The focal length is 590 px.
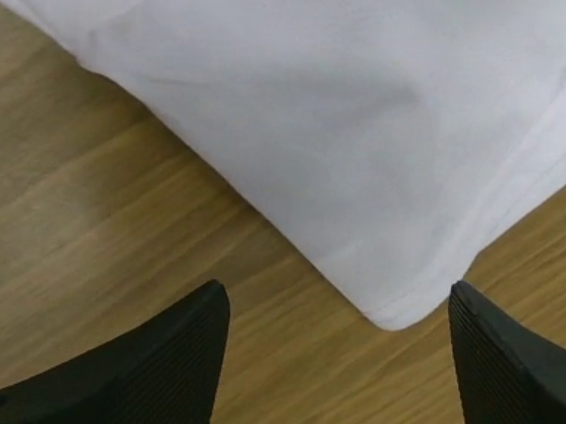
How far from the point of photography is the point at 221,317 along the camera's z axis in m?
0.143

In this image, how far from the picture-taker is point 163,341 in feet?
0.345

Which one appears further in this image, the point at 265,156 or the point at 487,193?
the point at 487,193

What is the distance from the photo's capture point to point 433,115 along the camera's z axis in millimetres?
165

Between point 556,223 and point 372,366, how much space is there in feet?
0.280

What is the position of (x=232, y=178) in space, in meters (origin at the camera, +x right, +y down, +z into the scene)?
(-0.014, -0.009, 0.167)

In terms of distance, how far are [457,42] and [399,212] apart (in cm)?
5.3

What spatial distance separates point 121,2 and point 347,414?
16.1 centimetres

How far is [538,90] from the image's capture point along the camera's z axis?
0.170 meters

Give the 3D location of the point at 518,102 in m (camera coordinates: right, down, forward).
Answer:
(0.072, -0.034, 0.171)

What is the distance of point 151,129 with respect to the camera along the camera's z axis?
159 mm

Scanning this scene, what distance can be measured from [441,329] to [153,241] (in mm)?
109

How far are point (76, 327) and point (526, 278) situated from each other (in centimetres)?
15.5

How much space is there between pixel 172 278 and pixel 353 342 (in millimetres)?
68

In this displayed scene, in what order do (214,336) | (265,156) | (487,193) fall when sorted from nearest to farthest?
(214,336), (265,156), (487,193)

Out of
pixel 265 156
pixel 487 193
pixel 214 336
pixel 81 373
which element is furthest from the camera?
pixel 487 193

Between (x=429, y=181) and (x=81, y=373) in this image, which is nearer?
(x=81, y=373)

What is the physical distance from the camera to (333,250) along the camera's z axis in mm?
183

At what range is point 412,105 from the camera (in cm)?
16.2

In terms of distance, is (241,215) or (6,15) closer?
(6,15)

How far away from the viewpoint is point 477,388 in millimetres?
108

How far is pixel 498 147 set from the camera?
0.176 metres

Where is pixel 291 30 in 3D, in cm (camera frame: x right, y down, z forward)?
(0.3, -4.5, 14.7)
